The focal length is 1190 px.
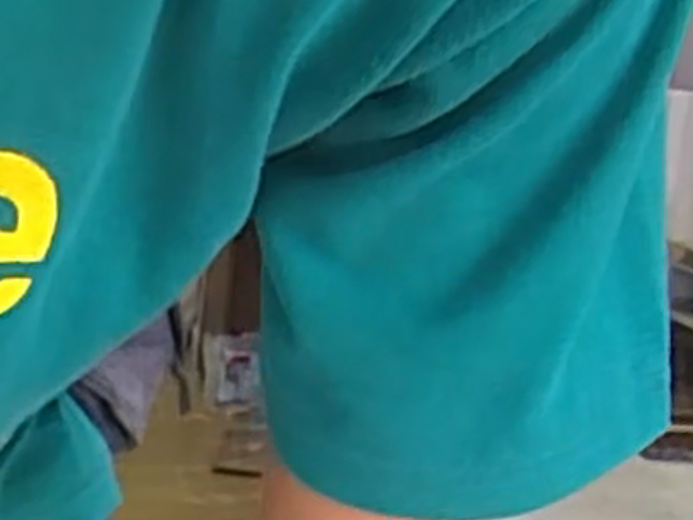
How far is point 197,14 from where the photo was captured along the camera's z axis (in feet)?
0.83

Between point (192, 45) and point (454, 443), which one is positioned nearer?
point (192, 45)

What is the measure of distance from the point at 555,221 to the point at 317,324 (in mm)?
64

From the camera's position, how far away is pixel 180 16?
0.25m

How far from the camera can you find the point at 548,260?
28.6 cm

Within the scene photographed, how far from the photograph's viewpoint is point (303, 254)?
0.30m

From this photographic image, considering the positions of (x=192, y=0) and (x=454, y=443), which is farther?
(x=454, y=443)

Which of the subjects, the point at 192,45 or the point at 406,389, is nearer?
the point at 192,45

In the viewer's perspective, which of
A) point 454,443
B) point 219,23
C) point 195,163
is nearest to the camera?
point 219,23

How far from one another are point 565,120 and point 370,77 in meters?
0.05

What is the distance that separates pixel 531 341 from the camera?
0.965ft

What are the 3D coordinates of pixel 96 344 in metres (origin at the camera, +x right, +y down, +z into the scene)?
(-0.064, 0.022, 0.321)

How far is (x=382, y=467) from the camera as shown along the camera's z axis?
315 millimetres

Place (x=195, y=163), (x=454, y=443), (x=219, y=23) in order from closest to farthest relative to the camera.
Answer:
(x=219, y=23) → (x=195, y=163) → (x=454, y=443)

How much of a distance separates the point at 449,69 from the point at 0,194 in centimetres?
9.9

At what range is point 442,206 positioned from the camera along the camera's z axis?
11.43 inches

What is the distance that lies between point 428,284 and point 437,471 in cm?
5.3

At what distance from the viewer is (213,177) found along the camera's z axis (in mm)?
277

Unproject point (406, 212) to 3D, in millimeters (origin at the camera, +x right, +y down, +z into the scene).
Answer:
(15, -11, 291)

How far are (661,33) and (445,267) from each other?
0.08m

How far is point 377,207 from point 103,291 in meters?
0.07

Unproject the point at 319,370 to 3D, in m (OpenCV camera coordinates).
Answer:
(-0.007, 0.028, 0.299)

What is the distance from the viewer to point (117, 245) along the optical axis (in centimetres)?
30.2
